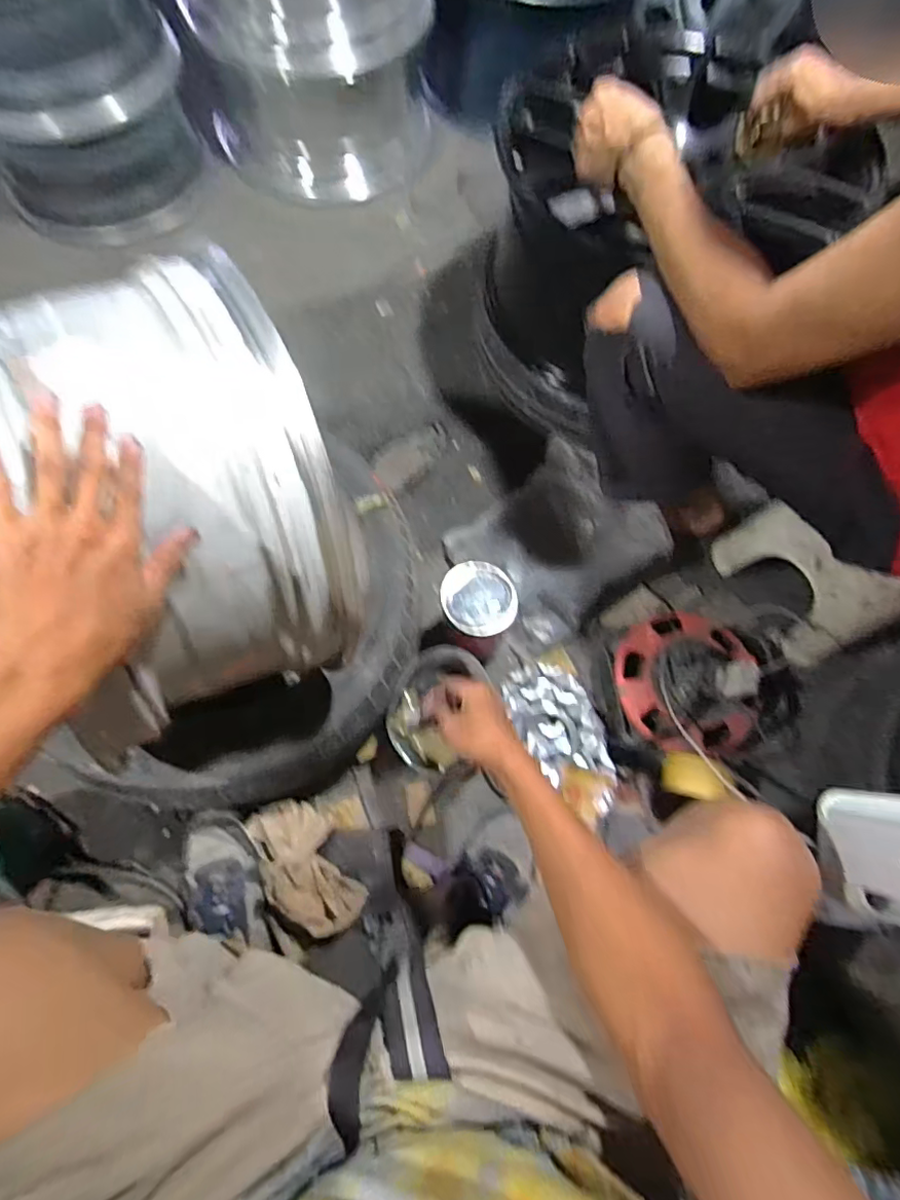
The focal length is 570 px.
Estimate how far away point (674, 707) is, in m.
0.74
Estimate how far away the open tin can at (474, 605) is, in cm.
84.2
